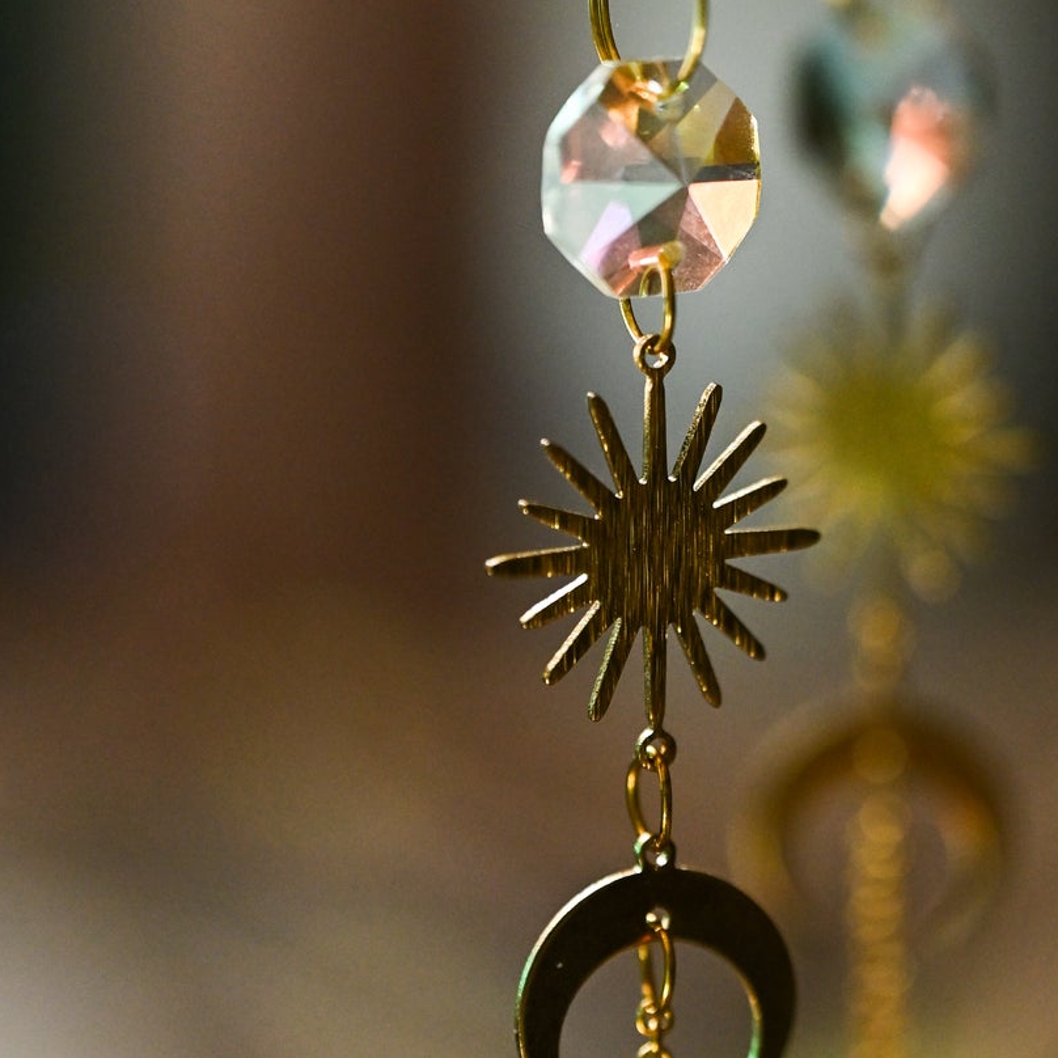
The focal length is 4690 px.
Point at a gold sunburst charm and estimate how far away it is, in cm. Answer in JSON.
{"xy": [654, 550], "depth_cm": 29.0}
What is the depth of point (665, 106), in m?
0.288
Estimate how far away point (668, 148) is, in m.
0.286
